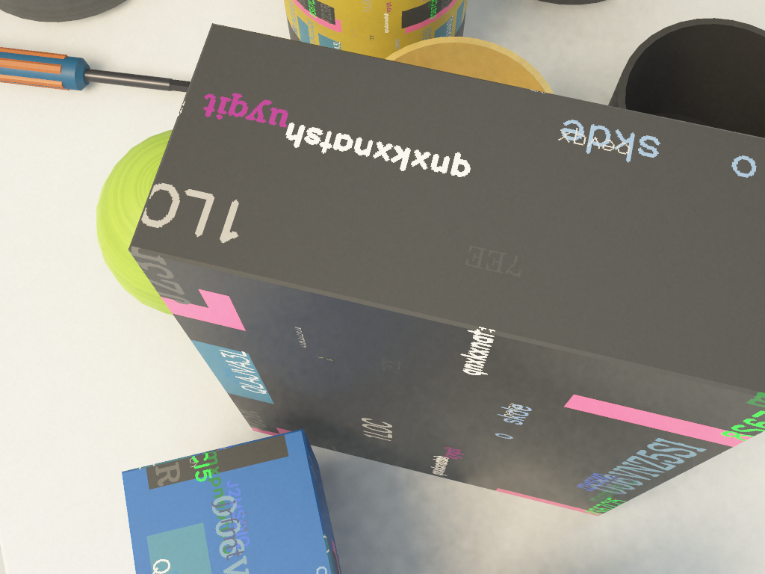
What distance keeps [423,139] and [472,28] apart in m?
0.282

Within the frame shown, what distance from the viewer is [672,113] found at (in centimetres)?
45.6

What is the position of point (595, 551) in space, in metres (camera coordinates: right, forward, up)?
(0.090, 0.388, -0.112)

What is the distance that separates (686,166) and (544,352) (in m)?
0.057

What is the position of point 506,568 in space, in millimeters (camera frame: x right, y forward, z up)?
(52, 386, -119)

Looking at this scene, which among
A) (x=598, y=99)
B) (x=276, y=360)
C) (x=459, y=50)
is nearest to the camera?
(x=276, y=360)

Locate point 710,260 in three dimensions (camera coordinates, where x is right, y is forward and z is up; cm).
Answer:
(7.4, 20.7, 0.6)

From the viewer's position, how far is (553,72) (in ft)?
1.542

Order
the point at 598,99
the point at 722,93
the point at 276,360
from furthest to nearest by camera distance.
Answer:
1. the point at 598,99
2. the point at 722,93
3. the point at 276,360

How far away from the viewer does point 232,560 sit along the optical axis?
31.2 cm

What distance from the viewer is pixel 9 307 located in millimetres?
427

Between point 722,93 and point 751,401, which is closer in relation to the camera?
point 751,401

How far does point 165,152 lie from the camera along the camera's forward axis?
21.8cm

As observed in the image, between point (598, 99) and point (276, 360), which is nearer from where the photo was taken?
point (276, 360)

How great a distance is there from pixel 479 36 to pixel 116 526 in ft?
0.978

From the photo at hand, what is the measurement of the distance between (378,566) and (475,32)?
0.272 metres

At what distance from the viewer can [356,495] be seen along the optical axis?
1.302 feet

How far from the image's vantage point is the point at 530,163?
216 millimetres

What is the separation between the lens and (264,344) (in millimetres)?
260

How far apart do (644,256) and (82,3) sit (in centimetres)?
36.3

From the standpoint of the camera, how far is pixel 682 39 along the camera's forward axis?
15.63 inches

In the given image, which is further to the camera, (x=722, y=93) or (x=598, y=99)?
(x=598, y=99)

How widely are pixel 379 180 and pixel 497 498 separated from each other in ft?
0.726
